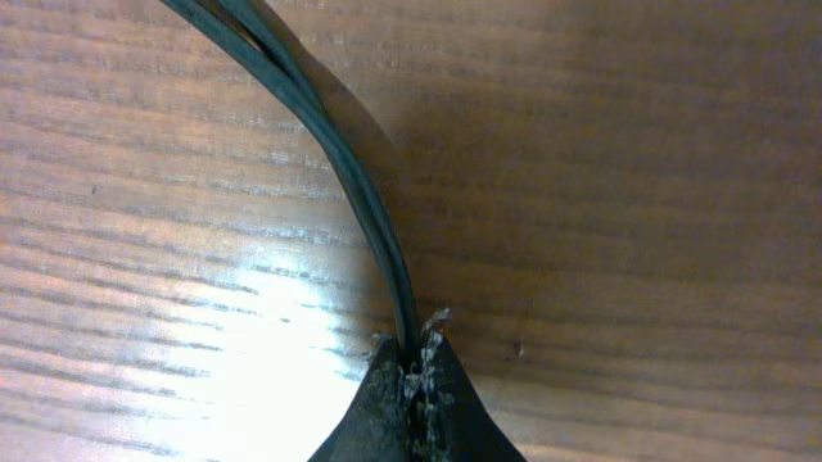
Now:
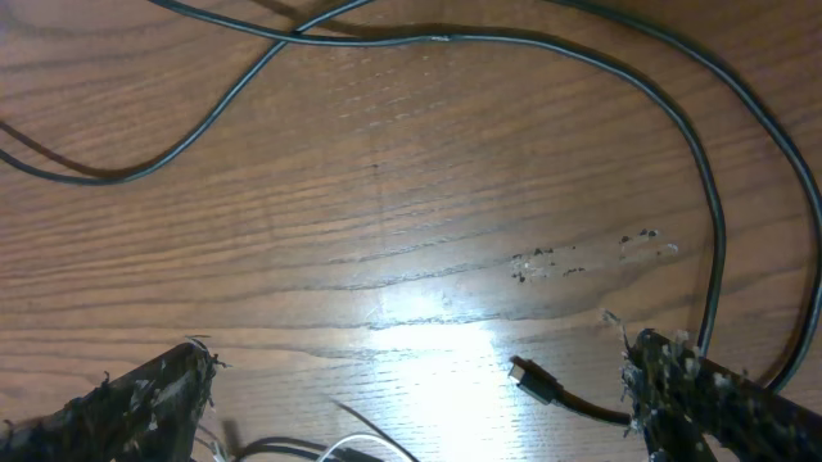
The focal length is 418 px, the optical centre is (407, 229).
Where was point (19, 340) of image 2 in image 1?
out of view
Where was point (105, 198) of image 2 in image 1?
out of view
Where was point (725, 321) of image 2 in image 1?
out of view
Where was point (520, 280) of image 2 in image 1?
out of view
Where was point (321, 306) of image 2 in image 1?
out of view
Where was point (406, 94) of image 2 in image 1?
[655, 229]
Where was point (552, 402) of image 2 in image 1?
out of view
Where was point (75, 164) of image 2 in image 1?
out of view
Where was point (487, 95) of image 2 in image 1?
[819, 301]
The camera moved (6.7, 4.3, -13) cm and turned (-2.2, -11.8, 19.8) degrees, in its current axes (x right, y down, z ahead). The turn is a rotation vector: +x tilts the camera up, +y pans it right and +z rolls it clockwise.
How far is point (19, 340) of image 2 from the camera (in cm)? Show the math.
In image 1: out of view, so can't triangulate
Depth by eye ~ 30.0 cm
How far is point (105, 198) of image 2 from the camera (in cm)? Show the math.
In image 1: out of view, so can't triangulate
Depth by eye ~ 25.5 cm
